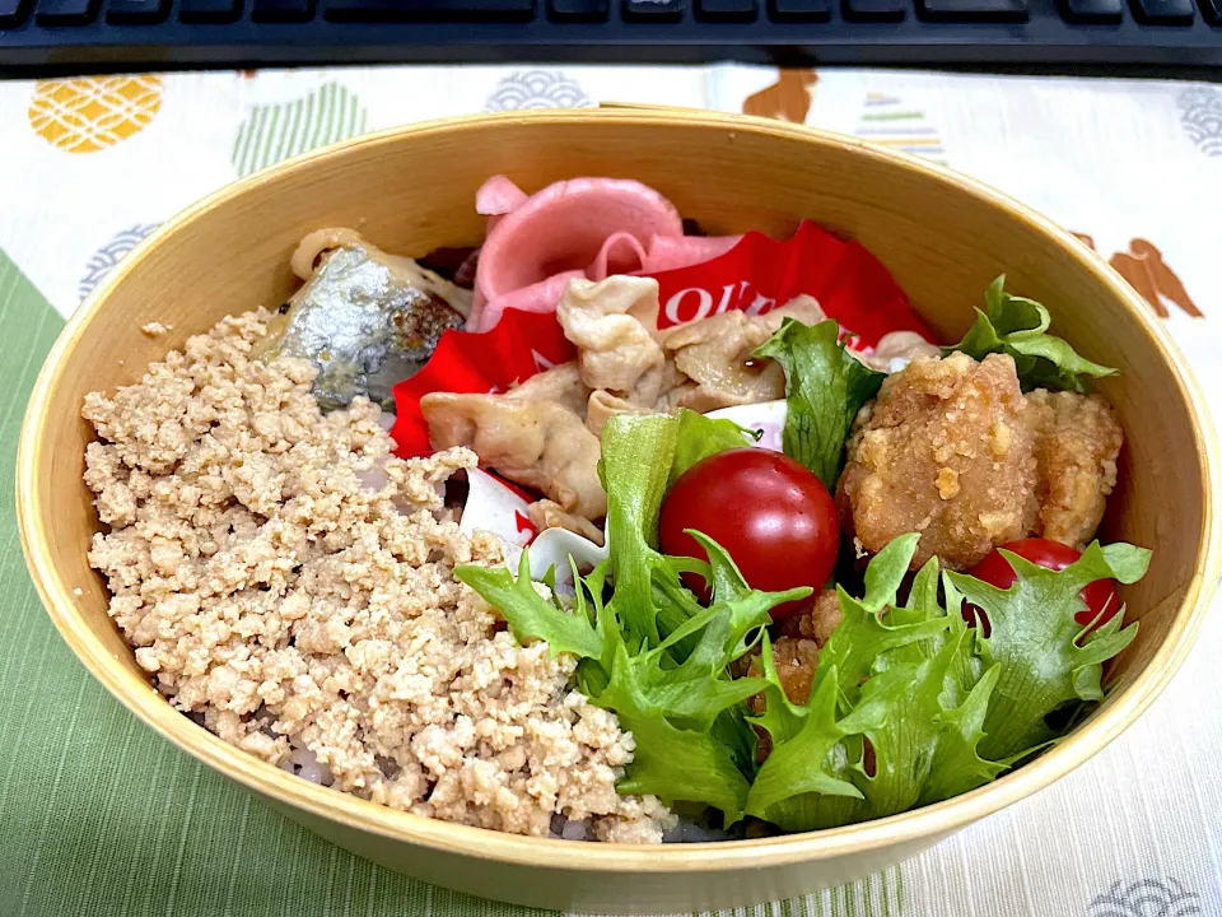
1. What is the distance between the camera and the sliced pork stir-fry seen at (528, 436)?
0.234 m
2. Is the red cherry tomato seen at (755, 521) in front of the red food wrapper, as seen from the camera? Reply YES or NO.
YES
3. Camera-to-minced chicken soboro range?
0.201 m
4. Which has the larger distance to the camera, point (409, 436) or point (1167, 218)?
point (1167, 218)
